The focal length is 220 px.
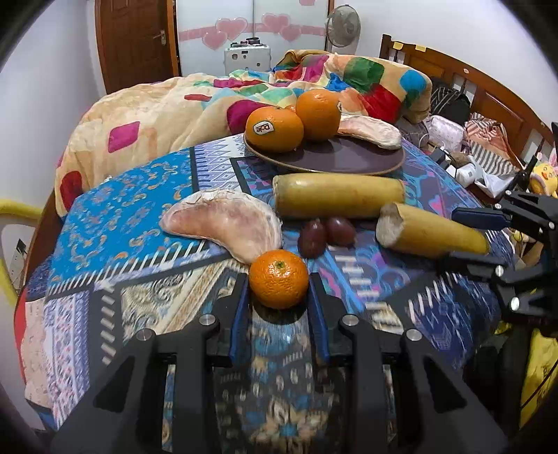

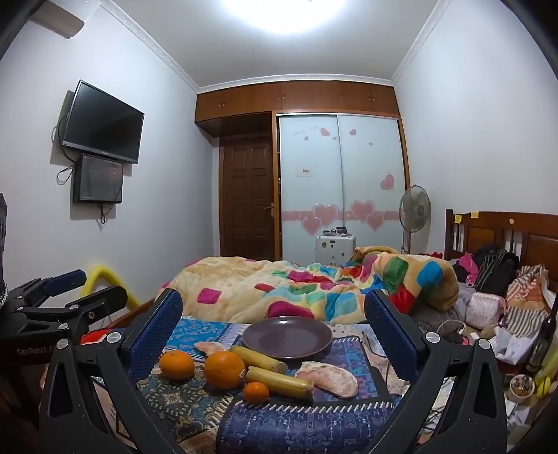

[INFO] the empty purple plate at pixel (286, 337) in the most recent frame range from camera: 454 mm
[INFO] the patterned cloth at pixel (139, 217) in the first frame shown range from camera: 177 mm
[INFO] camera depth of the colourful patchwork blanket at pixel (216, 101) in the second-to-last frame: 401 mm
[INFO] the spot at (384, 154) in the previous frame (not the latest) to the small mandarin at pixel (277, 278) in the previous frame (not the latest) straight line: 209 mm
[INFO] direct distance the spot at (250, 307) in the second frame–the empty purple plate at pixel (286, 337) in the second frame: 288 mm
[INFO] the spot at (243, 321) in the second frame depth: 679 mm
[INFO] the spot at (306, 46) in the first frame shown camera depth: 1557 mm
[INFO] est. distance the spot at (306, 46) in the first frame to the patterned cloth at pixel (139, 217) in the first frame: 2261 mm
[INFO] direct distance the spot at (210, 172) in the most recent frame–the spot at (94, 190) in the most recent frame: 2092 mm
